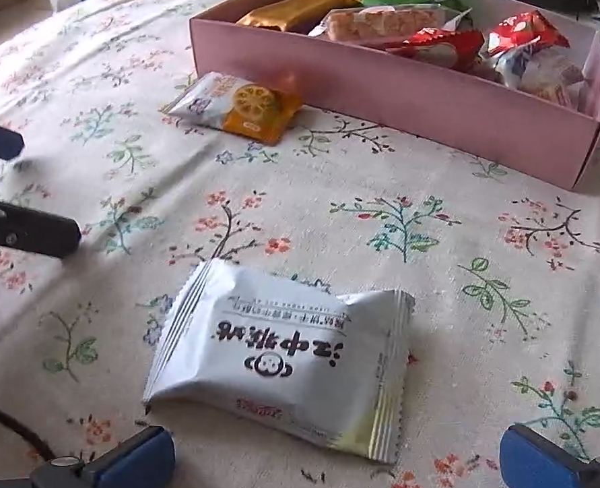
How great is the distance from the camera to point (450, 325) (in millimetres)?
182

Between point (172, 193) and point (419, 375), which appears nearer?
point (419, 375)

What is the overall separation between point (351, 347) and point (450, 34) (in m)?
0.186

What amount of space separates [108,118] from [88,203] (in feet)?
0.294

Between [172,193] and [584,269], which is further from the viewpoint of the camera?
[172,193]

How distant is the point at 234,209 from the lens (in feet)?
0.766

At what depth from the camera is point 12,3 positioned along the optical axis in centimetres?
200.4

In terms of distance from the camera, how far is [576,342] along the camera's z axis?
0.173 m

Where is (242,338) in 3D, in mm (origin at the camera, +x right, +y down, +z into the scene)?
(-18, 30, 157)

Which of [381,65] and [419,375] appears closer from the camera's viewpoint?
[419,375]

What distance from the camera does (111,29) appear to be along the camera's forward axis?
1.443 ft

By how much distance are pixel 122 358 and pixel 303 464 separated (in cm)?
7.7

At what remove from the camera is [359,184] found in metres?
0.244

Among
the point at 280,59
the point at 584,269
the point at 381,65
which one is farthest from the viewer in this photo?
the point at 280,59

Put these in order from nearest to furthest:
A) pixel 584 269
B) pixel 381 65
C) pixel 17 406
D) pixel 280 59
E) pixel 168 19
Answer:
pixel 17 406
pixel 584 269
pixel 381 65
pixel 280 59
pixel 168 19

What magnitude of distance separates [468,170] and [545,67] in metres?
0.117

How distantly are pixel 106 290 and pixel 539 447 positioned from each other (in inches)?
6.65

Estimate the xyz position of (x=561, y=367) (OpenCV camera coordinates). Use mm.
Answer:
(98, 44, 166)

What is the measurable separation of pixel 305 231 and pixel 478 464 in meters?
0.122

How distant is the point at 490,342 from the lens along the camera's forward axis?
17.6 centimetres

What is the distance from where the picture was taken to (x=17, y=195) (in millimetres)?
251

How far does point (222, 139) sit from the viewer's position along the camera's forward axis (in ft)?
0.893

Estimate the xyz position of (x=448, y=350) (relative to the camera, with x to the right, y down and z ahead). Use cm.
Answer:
(5.3, 3.8, 17.3)
